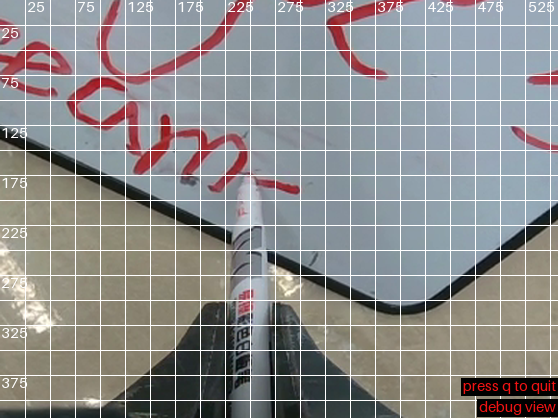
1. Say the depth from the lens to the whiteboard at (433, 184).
The camera sees the whiteboard at (433, 184) at a depth of 8.6 inches.
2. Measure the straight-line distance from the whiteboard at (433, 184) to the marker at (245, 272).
Going straight from the whiteboard at (433, 184) to the marker at (245, 272) covers 4.0 inches.
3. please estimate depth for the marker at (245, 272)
In camera coordinates, the marker at (245, 272) has a depth of 5.8 inches.
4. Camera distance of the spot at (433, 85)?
The camera sees the spot at (433, 85) at a depth of 7.5 inches.
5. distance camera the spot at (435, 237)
As far as I can tell, the spot at (435, 237) is 9.3 inches from the camera.
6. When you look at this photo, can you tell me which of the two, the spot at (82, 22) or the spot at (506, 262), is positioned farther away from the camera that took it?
Comparing the spot at (82, 22) with the spot at (506, 262), the object at greater depth is the spot at (506, 262).
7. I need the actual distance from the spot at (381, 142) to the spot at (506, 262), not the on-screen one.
The distance separating the spot at (381, 142) and the spot at (506, 262) is roughly 3.8 inches.
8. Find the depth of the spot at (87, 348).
The scene depth at the spot at (87, 348) is 8.6 inches.
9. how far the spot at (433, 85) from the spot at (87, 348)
The straight-line distance between the spot at (433, 85) and the spot at (87, 348) is 6.3 inches.
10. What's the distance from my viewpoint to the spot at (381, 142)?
Relative to the camera, the spot at (381, 142) sits at a depth of 8.1 inches.
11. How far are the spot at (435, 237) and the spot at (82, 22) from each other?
The 3D distance between the spot at (435, 237) and the spot at (82, 22) comes to 6.1 inches.
